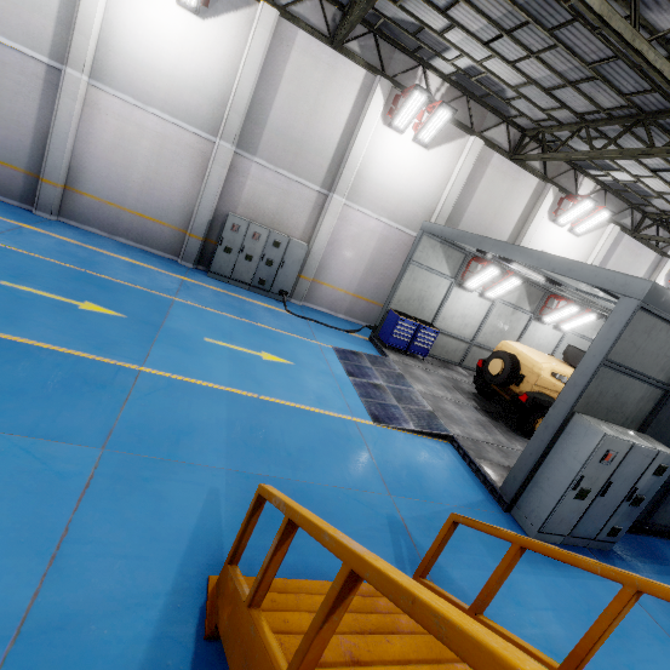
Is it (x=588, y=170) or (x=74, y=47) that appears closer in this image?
(x=74, y=47)

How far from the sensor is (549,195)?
1515 centimetres

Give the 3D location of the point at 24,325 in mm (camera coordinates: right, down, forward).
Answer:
(-4887, -159, 6279)

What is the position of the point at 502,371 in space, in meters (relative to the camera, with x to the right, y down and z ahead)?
(4.63, 1.00, 10.58)

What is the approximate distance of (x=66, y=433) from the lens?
4.64 meters

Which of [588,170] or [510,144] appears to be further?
[588,170]

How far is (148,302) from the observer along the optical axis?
9072mm

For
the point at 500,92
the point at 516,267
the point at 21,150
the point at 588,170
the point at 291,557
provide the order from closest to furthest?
the point at 291,557 < the point at 516,267 < the point at 21,150 < the point at 500,92 < the point at 588,170

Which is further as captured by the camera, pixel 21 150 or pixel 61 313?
pixel 21 150

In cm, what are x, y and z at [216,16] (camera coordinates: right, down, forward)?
(-334, -902, 1091)

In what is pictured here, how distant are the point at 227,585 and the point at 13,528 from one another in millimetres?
1915

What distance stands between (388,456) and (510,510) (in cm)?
241

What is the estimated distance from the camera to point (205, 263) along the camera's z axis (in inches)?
528

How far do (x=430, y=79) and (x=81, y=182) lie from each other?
455 inches

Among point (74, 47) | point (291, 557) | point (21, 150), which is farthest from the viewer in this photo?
point (21, 150)

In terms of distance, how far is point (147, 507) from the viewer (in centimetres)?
417

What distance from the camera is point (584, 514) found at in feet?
21.3

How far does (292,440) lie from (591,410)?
16.8 ft

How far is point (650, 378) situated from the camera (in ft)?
21.6

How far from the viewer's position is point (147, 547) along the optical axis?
378cm

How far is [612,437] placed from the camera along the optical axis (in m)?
5.89

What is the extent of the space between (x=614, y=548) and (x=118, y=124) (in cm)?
1604

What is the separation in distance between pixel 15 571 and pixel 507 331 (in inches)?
601
